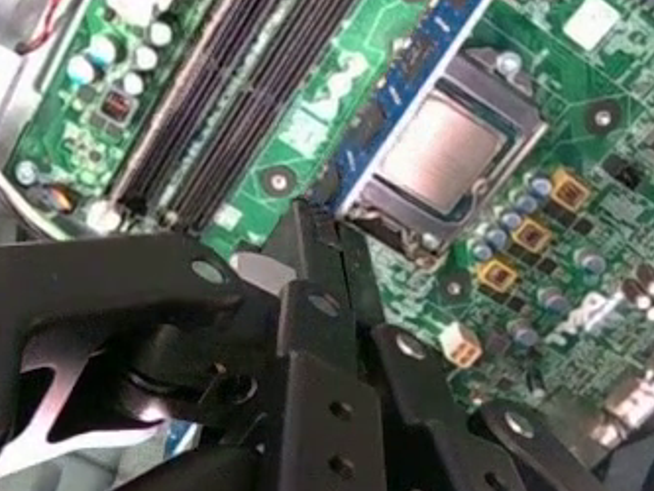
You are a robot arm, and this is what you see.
How far is the spot at (425, 107) from where the picture was taken? No need to be exact.
25 centimeters
Q: distance between the spot at (543, 87) and the spot at (548, 313)? No need to be exact.
8 centimeters
Give the depth of the spot at (252, 199) relative to the camera. No need to be exact.
27 centimeters
I want to know how far the spot at (548, 30) is from the camera. No need to be exact.
25 centimeters
How far does the spot at (362, 34) lie from the point of view of this shot? No need to be exact.
25 centimeters
How far is the spot at (543, 87) from where the picture was taken? No need to be exact.
26 centimeters
distance camera the spot at (550, 152)
No need to be exact.
27 centimeters
If you measured straight from the spot at (550, 152) to the spot at (548, 30) with a ruler, what would you get? No need to be exact.
4 centimeters
